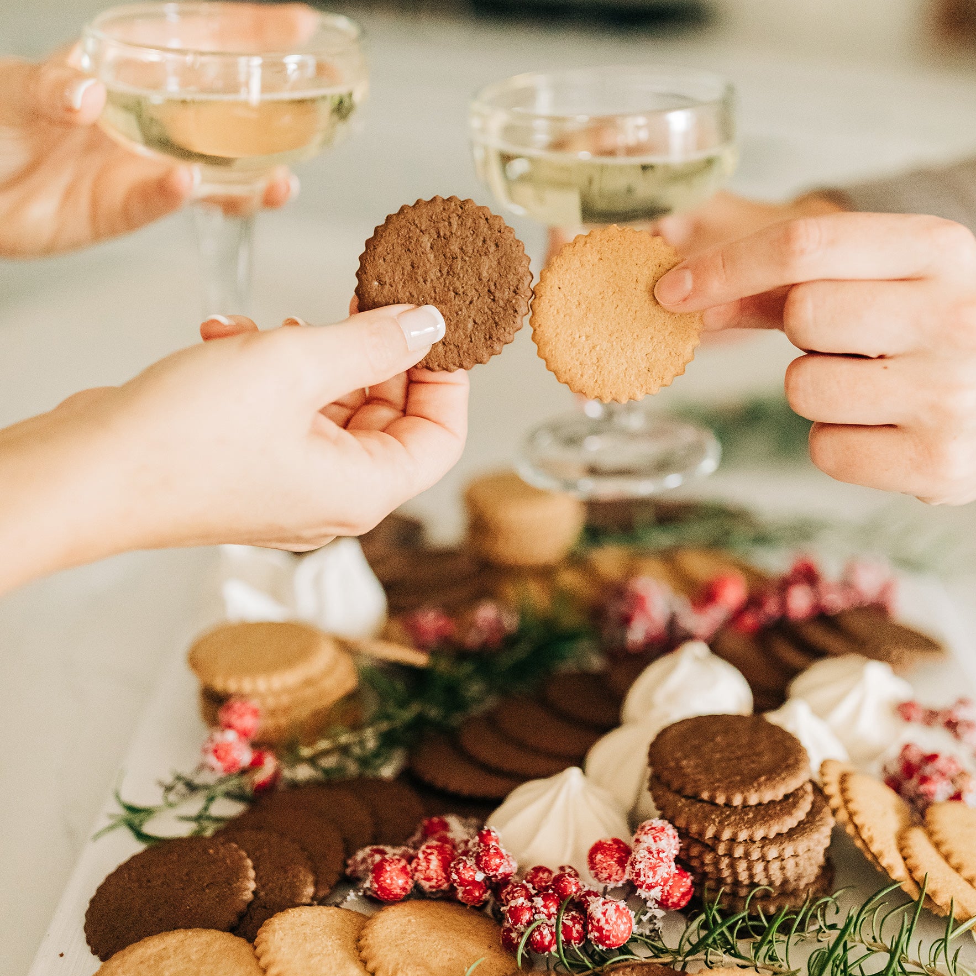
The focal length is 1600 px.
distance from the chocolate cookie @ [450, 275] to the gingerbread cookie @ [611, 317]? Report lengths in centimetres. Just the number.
5.6
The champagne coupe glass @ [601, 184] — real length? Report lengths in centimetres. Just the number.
16.2
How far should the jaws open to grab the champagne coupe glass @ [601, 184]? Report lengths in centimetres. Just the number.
8.2
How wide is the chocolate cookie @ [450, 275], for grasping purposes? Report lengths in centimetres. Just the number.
5.3
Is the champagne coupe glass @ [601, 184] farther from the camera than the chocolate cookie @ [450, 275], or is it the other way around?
champagne coupe glass
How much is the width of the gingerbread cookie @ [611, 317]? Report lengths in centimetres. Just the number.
5.4
